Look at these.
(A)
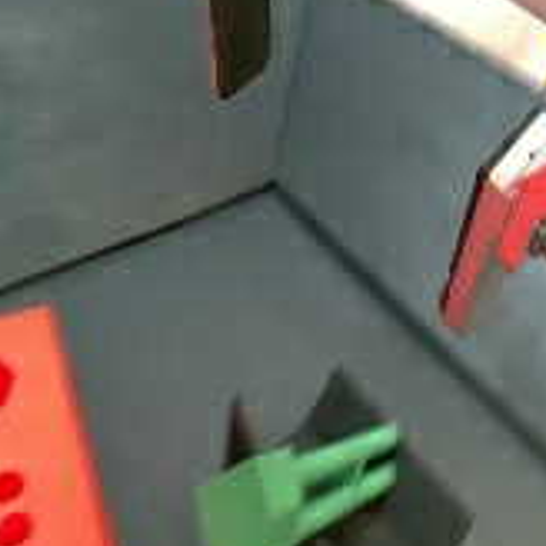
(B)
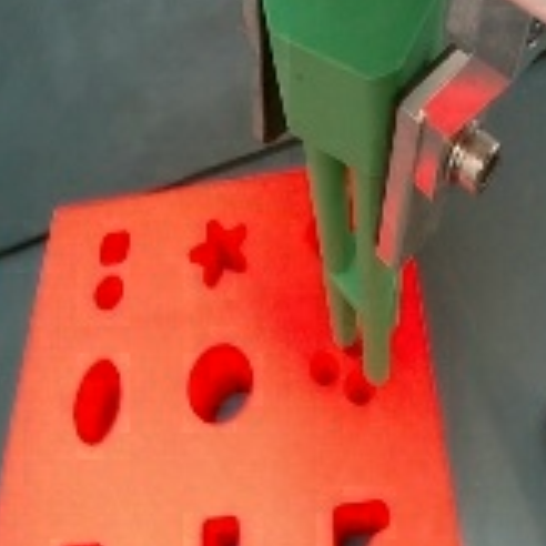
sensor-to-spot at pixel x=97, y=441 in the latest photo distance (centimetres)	30.8
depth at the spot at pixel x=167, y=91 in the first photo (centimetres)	50.3
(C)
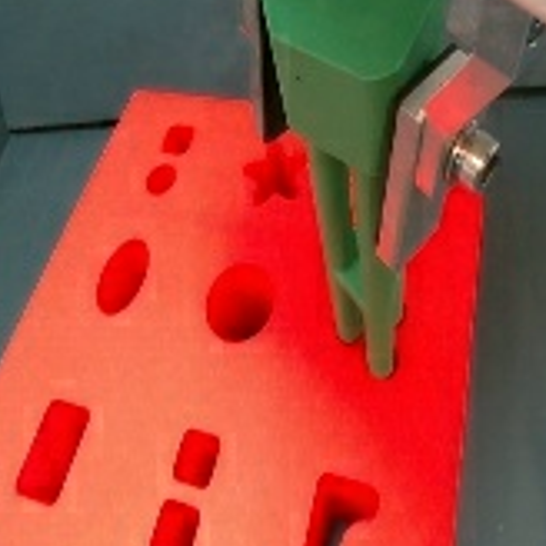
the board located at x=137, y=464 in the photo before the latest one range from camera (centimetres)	27.2
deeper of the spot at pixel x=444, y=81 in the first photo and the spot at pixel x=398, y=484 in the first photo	spot at pixel x=444, y=81 in the first photo
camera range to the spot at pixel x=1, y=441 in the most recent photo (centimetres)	25.6
